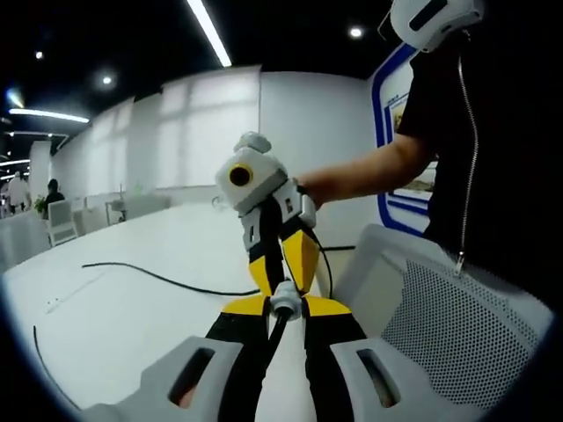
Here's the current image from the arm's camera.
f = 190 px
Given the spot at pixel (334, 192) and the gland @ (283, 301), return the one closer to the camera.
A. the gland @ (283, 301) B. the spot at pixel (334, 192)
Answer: A
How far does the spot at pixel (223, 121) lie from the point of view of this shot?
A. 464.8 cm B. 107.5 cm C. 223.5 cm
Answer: C
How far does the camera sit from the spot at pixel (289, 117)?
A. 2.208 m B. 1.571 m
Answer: A
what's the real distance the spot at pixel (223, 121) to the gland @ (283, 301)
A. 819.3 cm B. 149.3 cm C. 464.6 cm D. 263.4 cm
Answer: D
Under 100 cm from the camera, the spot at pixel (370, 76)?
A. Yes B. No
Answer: B
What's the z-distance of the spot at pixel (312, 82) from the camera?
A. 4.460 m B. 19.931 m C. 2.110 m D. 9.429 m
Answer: C
